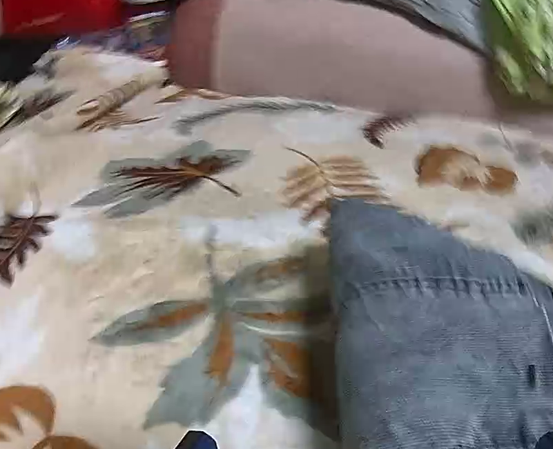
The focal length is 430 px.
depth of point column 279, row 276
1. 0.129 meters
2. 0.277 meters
2
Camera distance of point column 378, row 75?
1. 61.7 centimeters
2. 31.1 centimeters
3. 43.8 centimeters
1
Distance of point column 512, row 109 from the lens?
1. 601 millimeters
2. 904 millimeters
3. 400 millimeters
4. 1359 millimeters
1
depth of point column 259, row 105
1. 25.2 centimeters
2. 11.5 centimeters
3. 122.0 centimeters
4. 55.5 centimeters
4
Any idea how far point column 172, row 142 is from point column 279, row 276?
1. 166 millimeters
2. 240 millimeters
2
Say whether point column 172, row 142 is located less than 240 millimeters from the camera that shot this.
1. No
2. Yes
1
